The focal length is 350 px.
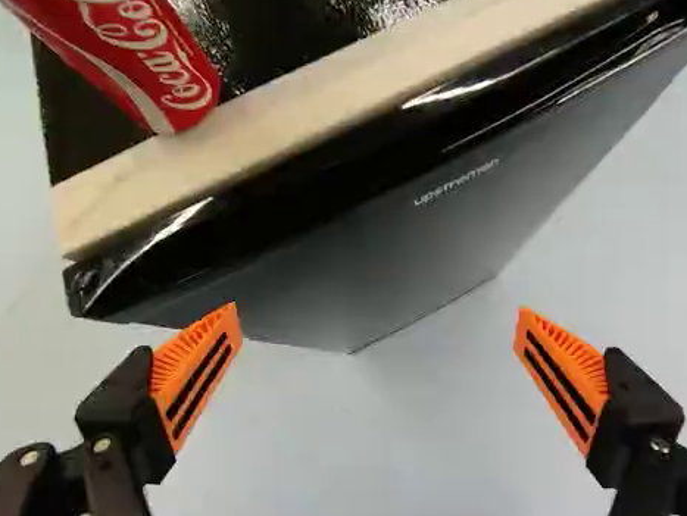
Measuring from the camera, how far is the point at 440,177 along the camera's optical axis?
0.780ft

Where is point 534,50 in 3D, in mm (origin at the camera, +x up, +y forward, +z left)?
(132, 206, -122)

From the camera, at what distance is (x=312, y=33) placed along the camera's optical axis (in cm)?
24.6

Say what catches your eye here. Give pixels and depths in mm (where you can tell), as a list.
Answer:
- red can [116,12]
- pale wooden strip [368,63]: 219 mm

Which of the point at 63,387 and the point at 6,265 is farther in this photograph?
the point at 6,265

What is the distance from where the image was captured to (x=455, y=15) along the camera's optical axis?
0.706ft

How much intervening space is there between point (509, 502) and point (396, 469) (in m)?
0.264

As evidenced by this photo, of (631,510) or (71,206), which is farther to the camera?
(71,206)

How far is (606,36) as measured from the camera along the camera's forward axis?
0.202 m

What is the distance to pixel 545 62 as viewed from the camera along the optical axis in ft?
0.669

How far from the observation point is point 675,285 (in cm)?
83.5

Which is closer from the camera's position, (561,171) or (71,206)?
(71,206)

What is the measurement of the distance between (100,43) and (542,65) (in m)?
0.251

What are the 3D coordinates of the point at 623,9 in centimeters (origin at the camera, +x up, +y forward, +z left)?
(16.2, 20.0, -18.1)

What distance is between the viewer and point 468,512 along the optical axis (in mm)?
797

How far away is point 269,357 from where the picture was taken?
0.997 meters

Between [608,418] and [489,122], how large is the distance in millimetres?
176

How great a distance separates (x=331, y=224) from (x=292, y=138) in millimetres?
59
